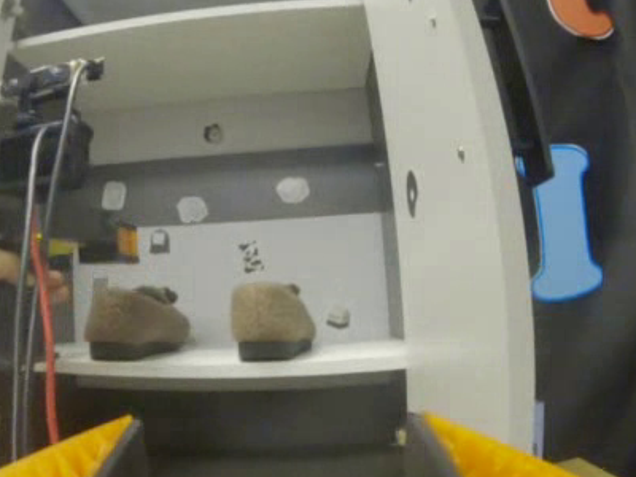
1. What is the distance between the camera and the surface at 383,212?
approx. 76.1cm
2. How much distance separates the camera from the surface at 73,317?
approx. 74.4cm
3. What distance separates the surface at 383,212 from the surface at 520,24?
approx. 53.4cm
4. Determine whether the surface at 520,24 is positioned farther from the camera than the surface at 411,307. Return a boolean.
true
5. What's the camera depth reading for the surface at 253,372?
approx. 48.3cm
6. Of the surface at 571,27 and the surface at 285,372, which is a longer way from the camera?
the surface at 571,27
